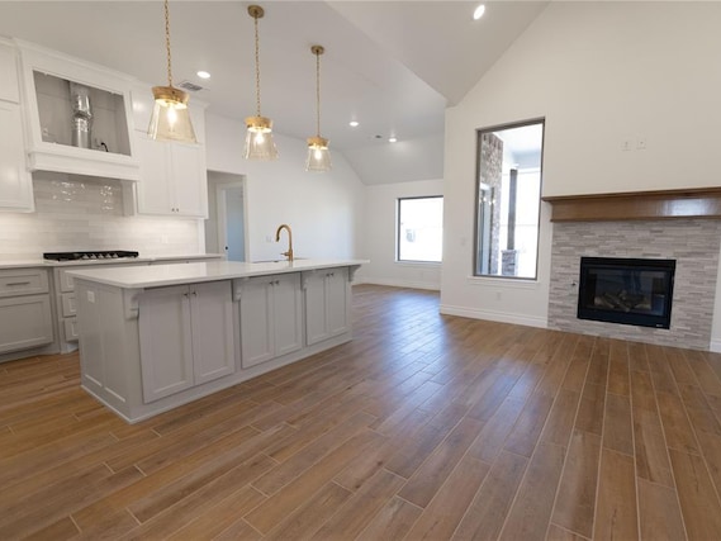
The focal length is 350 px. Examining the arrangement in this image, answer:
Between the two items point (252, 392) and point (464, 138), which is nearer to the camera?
point (252, 392)

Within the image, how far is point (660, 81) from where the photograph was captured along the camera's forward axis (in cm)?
366

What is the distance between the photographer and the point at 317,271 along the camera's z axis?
354 cm

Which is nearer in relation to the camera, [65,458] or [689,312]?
[65,458]

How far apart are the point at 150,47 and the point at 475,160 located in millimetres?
4023

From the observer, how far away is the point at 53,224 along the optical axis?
396cm

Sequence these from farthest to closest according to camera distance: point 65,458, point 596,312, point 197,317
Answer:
point 596,312, point 197,317, point 65,458

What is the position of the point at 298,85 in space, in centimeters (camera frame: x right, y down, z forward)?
(-77, -230, 434)

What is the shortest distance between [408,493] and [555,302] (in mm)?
3651

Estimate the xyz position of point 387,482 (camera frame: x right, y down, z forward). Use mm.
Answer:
(133, 1054, 1744)

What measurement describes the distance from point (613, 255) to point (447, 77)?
9.48 ft

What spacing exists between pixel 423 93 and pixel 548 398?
13.1 feet

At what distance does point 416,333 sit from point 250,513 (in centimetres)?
301

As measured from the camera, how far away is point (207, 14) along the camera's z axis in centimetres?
293

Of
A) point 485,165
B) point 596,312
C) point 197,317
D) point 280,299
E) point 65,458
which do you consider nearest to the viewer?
point 65,458

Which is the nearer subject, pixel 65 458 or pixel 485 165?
pixel 65 458

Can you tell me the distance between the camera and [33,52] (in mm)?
3397

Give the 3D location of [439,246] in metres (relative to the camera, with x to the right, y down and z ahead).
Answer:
(1.78, -0.55, 7.92)

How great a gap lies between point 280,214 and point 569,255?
15.7ft

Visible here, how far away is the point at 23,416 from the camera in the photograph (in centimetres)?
238

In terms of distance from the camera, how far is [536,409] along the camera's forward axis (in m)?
2.44

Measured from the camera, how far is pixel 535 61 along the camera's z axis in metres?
4.32

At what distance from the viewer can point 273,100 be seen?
4.83 meters
